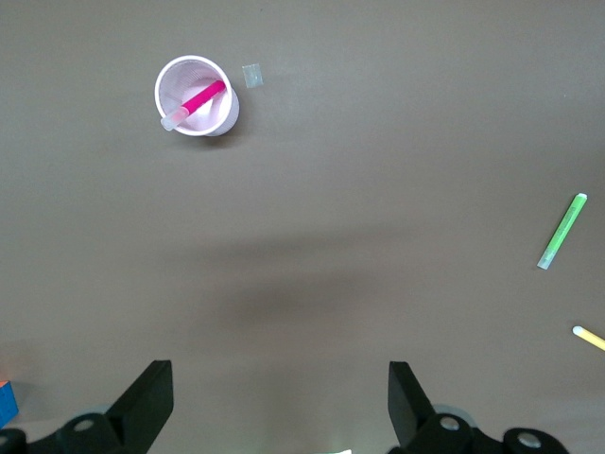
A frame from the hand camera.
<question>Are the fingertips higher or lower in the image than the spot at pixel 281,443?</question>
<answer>higher</answer>
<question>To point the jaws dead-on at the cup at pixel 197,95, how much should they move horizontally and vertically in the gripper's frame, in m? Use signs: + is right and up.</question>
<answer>-0.129, 0.209</answer>
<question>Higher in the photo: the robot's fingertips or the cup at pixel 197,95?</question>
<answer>the cup at pixel 197,95</answer>
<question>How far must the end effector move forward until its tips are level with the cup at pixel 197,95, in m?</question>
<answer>0.321</answer>
